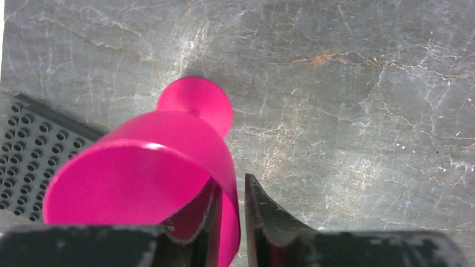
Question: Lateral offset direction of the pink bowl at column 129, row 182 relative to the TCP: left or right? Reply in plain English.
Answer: In the photo, the pink bowl at column 129, row 182 is found to the left of the gripper.

